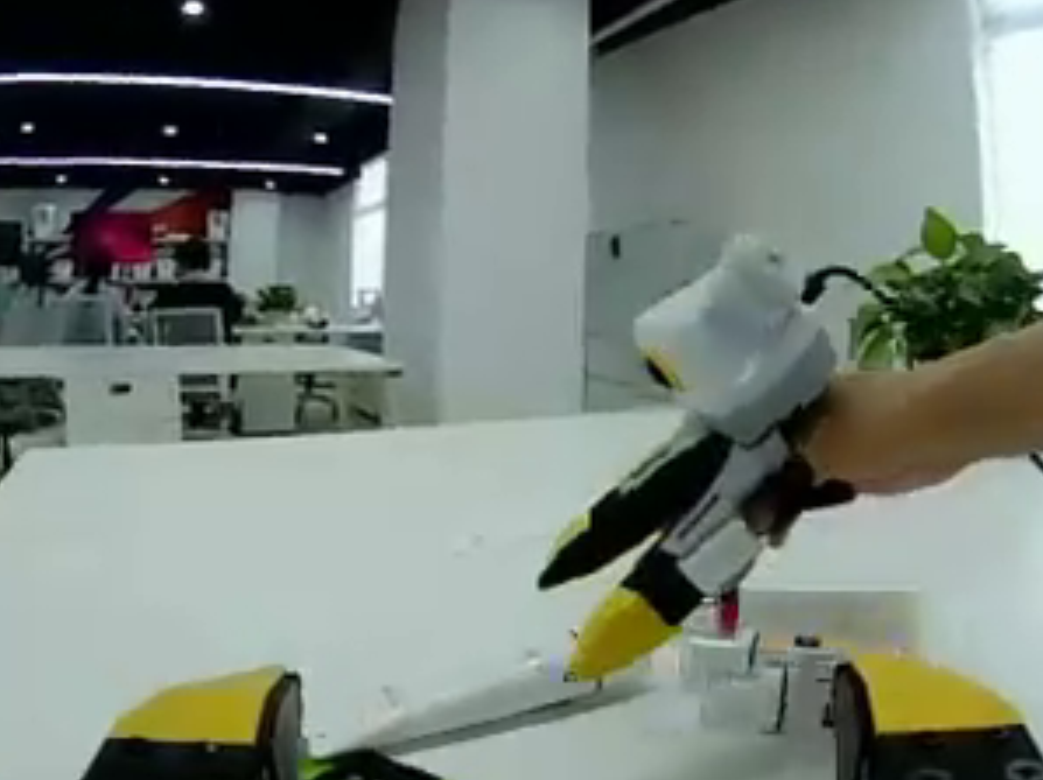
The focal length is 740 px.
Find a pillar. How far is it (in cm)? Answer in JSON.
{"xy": [495, 29], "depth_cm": 297.8}
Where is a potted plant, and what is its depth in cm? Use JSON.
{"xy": [960, 288], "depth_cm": 100.3}
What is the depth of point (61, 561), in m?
0.480
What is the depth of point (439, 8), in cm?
298.6
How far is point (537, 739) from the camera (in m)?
0.320
